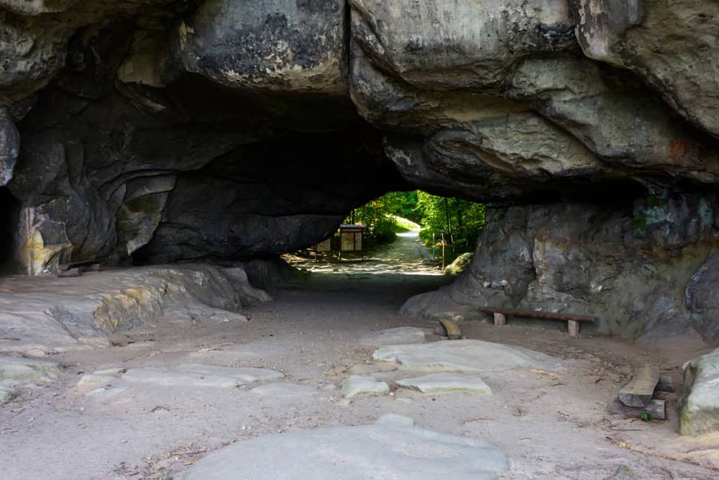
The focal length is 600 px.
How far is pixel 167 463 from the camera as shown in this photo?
356 cm

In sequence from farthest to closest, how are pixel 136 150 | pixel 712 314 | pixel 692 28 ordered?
1. pixel 136 150
2. pixel 712 314
3. pixel 692 28

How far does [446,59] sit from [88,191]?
6.51 m

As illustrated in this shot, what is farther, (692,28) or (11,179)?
(11,179)

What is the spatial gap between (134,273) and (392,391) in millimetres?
5516

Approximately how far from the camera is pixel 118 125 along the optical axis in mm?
10234

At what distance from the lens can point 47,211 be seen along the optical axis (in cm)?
917

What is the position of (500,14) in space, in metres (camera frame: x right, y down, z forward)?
(1.51, -2.43, 6.50)

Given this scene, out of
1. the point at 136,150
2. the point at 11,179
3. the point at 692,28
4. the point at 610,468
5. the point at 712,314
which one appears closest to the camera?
the point at 610,468

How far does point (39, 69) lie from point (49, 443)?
5.53 meters

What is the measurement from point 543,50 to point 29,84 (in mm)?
6335

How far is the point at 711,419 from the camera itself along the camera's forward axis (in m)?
3.84

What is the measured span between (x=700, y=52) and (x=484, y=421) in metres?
3.77

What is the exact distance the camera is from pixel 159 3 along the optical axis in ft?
24.8

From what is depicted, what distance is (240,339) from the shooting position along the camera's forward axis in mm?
7570

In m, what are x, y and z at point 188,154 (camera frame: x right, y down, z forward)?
(-3.27, -1.64, 11.55)

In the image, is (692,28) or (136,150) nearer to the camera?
(692,28)

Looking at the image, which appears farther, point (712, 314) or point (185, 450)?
point (712, 314)

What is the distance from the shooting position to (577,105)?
22.8 ft

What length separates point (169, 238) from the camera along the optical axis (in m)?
12.6

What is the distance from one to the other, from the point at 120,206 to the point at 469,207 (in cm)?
1334

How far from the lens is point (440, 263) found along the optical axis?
21766 millimetres

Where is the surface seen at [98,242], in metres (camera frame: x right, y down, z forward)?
(-4.40, 0.04, 10.20)
